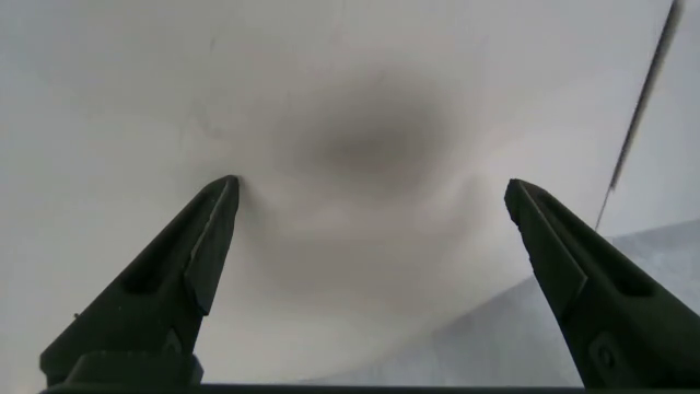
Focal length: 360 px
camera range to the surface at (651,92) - 18.7 cm
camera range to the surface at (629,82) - 17.6 cm
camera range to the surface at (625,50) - 15.6 cm
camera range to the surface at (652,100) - 19.3 cm
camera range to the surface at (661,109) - 20.2 cm
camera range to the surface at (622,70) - 16.7 cm
